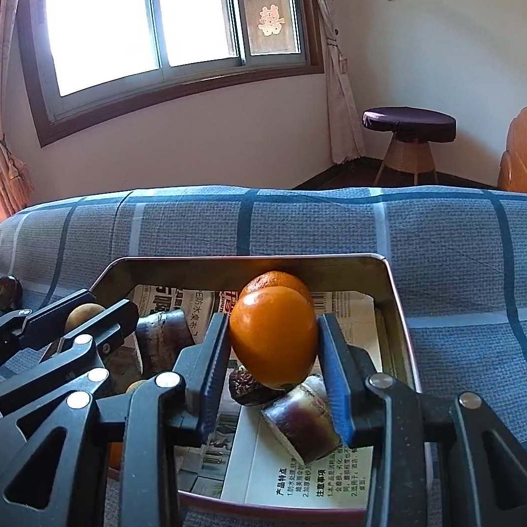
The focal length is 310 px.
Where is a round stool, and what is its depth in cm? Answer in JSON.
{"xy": [412, 126], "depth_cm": 151.1}
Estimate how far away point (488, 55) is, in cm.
138.0
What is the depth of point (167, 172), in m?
1.31
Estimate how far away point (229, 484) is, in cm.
11.5
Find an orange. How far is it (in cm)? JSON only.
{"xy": [271, 321], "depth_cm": 10.5}
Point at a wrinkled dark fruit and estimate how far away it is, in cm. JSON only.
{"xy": [9, 283], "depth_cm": 24.0}
